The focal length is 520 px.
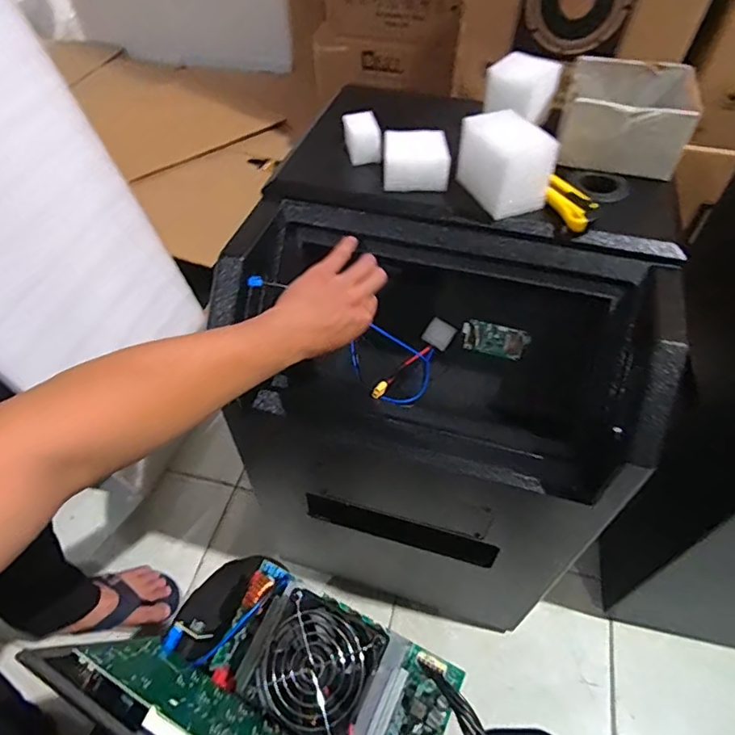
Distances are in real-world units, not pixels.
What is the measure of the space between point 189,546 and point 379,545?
0.40 meters

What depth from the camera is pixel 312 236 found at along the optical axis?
1.970ft

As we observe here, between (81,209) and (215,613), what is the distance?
0.75 m

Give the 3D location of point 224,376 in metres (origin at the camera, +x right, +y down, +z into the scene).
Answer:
(-0.117, 0.008, 0.423)

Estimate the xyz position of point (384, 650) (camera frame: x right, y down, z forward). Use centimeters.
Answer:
(1.3, 21.2, 38.9)

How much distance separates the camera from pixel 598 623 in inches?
38.29

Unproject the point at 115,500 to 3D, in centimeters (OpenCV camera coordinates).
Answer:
(-55.7, 29.4, 114.8)

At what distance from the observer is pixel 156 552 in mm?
1071

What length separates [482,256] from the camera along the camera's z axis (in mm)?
562

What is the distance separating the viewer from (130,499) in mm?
1159

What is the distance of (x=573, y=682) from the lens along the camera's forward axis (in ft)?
3.04

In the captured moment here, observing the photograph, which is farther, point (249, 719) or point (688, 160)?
point (688, 160)

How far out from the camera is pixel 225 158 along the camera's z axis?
1.42 m

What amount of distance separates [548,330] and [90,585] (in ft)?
2.87

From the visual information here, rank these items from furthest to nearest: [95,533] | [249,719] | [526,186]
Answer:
[95,533], [526,186], [249,719]

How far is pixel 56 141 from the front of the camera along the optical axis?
33.34 inches

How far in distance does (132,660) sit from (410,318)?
1.589ft

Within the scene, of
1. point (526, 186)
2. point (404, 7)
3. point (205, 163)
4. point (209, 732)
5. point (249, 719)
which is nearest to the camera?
point (209, 732)

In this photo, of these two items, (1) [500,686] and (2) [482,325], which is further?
(1) [500,686]

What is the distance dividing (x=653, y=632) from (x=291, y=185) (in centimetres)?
100.5

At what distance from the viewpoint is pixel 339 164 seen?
611 millimetres

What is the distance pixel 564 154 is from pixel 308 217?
11.89 inches

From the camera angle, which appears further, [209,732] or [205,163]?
[205,163]
